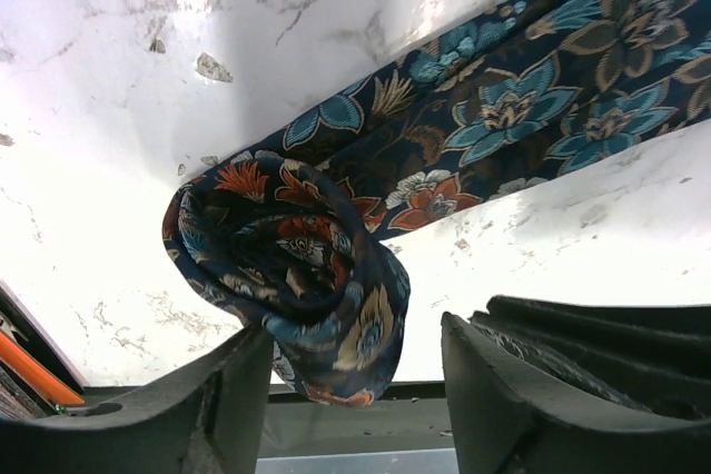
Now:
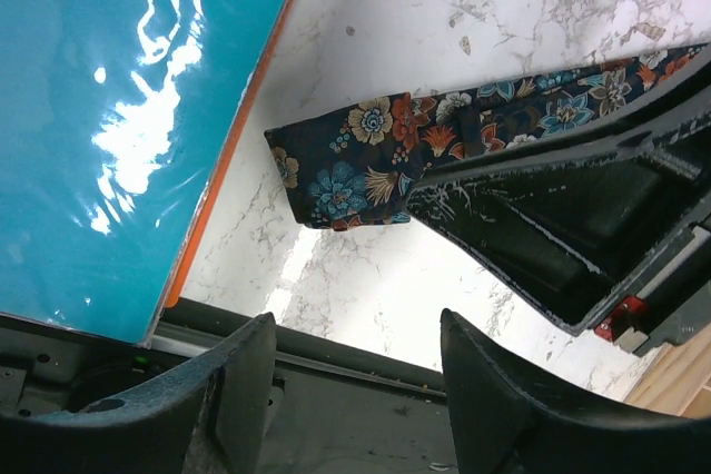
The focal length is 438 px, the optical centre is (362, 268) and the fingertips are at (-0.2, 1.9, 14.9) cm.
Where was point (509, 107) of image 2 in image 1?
[365, 142]
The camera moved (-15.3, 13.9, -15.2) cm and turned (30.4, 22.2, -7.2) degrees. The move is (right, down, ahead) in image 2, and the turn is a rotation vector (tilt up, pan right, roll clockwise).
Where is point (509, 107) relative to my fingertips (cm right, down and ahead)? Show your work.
In image 1: (365, 142)
Lens distortion: small
Corrected for the turn = (365, 142) rotated by (-30.4, -22.2, 7.2) degrees = (185, 372)
Parallax in x = 185 - 509 = -324 px
Pixels from centre = 185 - 362 = -177 px
Depth = (focal length * move right - pixels from centre * move ahead) / parallax = (438 * (-15.3) - (-177) * (-15.2)) / (-324) = (-6701.4 - 2690.4) / (-324) = -9391.8 / (-324) = 29.0 cm
Right of the camera ≈ 9.8 cm
Down from the camera ≈ -10.8 cm
Offset = (right, down, depth) - fingertips = (9.8, -10.8, 29.0) - (-0.2, 1.9, 14.9) = (10.0, -12.7, 14.1) cm
If I closed now, would that point be between the fingertips? no
